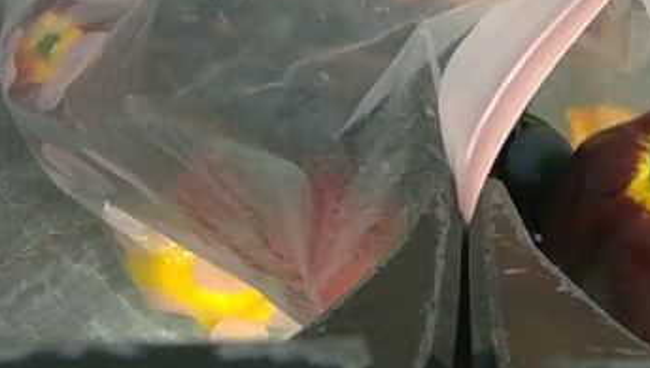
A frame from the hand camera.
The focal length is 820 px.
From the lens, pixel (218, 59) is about eight inches away.
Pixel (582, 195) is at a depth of seven inches.
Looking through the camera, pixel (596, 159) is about seven inches away.
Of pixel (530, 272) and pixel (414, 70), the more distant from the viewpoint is pixel (414, 70).
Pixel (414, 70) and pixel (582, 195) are two inches apart.
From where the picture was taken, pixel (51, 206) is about fifteen inches away.
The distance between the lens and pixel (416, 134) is six inches.
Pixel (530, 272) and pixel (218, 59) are five inches apart.
